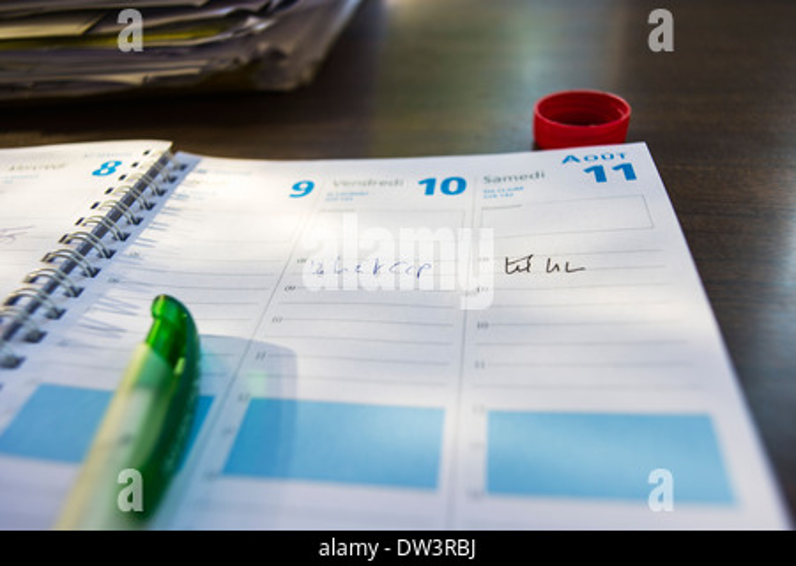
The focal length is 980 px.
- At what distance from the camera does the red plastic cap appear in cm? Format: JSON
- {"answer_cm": 31.1}
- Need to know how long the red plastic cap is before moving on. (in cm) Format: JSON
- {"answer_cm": 2.9}
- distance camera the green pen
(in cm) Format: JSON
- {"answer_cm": 19.4}
